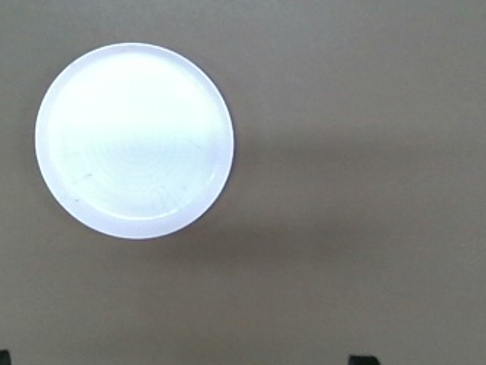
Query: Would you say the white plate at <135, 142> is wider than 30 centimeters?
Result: no
